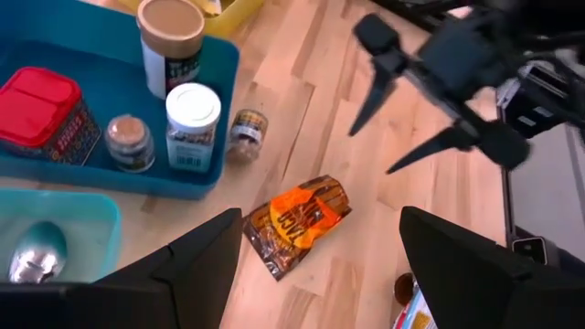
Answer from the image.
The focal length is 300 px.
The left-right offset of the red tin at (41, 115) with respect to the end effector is 21.1 centimeters to the left.
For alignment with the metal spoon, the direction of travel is left.
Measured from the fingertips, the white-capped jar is 17.4 centimeters away.
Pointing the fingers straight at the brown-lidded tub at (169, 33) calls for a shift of 12.6 centimeters to the left and 7.9 centimeters up.
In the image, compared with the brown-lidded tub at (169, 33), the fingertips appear lower.
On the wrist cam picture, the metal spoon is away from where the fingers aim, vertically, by 10.2 centimeters down.
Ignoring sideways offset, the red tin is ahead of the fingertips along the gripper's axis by 13.4 centimeters.
